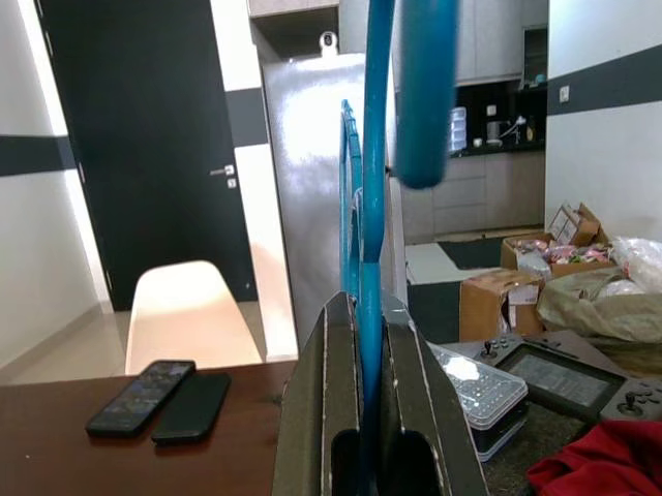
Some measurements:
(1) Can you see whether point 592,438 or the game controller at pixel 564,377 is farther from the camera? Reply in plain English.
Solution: The more distant is the game controller at pixel 564,377.
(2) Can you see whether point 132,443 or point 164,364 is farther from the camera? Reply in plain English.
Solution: The more distant is point 164,364.
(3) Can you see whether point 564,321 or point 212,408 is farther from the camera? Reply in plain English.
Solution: The more distant is point 564,321.
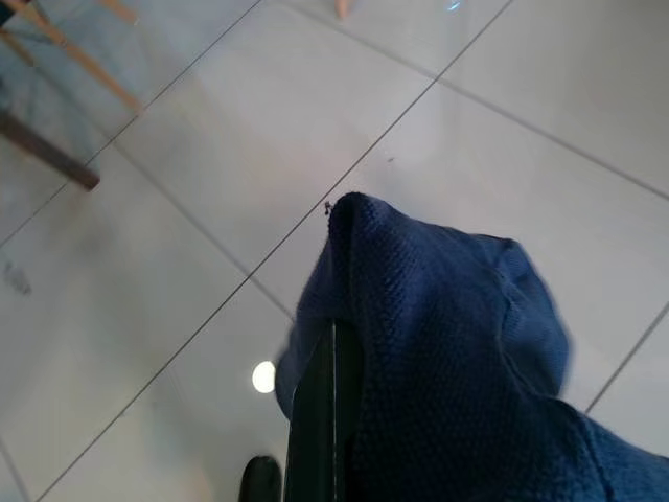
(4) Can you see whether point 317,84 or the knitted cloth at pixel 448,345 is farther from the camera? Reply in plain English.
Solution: The more distant is point 317,84.
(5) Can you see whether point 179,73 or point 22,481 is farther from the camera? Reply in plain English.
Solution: The more distant is point 179,73.
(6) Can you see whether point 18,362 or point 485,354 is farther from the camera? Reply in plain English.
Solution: The more distant is point 18,362.
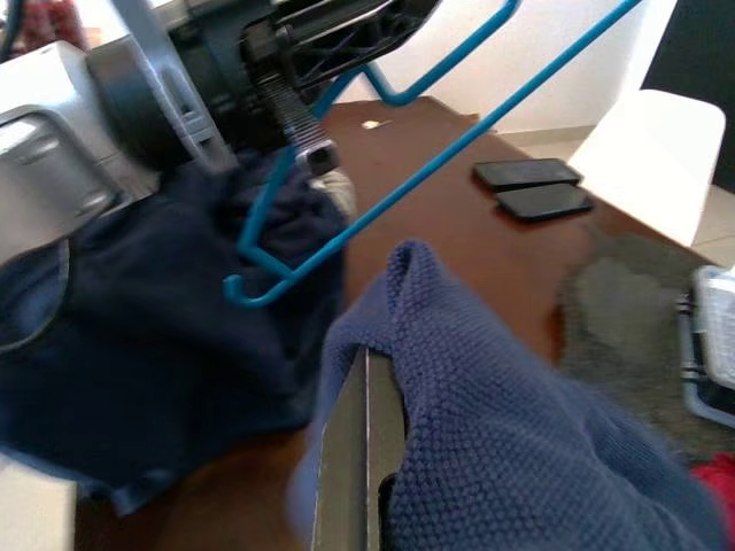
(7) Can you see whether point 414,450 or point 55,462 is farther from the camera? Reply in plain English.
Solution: The more distant is point 55,462.
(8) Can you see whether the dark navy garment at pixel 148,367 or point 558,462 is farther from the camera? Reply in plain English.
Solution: The more distant is the dark navy garment at pixel 148,367.
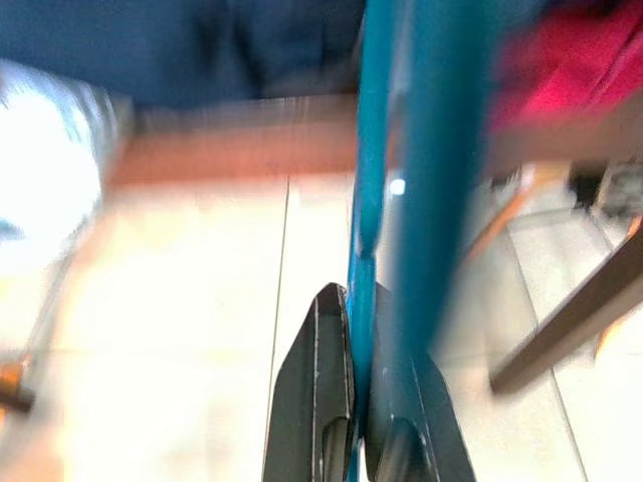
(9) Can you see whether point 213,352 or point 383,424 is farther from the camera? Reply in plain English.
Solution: The more distant is point 213,352.
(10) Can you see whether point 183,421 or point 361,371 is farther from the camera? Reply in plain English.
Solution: The more distant is point 183,421.
